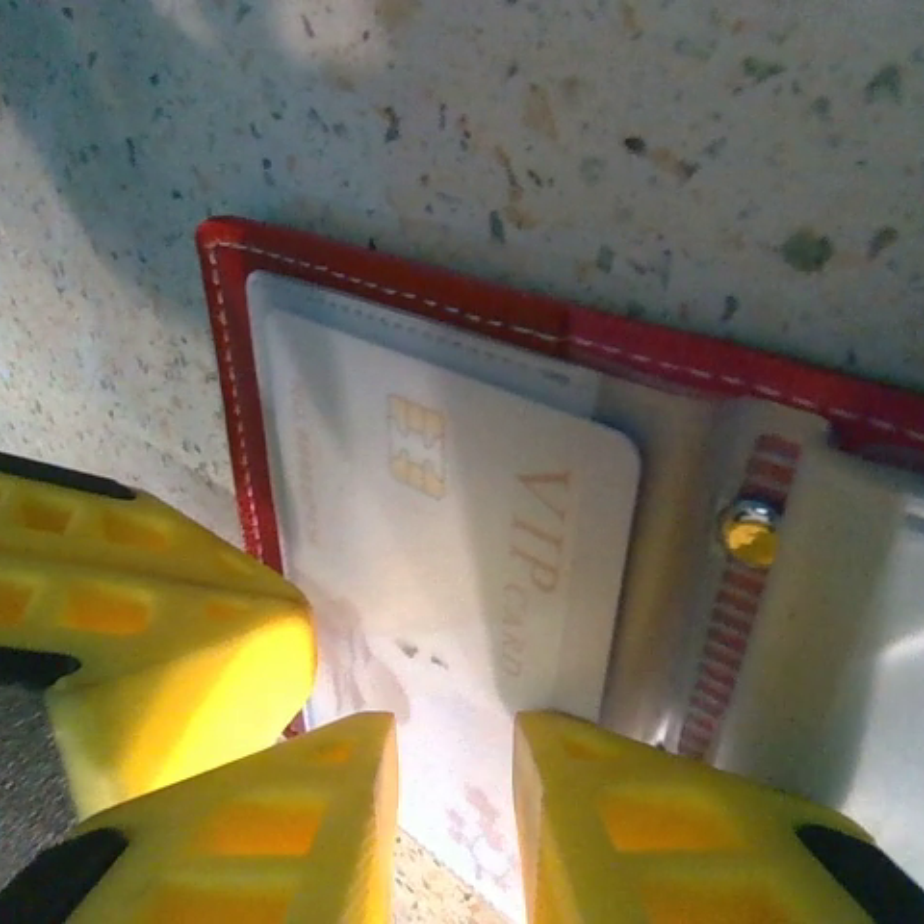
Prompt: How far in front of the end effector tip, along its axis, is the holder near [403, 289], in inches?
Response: 0.7 in.

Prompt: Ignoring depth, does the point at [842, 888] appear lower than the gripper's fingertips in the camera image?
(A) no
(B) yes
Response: B

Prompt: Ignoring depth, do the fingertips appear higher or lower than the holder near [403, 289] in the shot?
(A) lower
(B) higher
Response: A

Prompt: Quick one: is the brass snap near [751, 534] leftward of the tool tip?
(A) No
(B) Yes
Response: A

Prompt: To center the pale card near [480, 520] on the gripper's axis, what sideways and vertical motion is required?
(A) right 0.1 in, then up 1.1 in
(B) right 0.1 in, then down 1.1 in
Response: A

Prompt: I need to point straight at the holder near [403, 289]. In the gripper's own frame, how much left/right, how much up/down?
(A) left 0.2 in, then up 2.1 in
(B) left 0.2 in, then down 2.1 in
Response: A

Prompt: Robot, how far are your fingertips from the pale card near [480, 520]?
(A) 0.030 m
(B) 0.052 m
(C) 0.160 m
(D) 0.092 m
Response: A

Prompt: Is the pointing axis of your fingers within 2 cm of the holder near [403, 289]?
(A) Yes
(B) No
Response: B

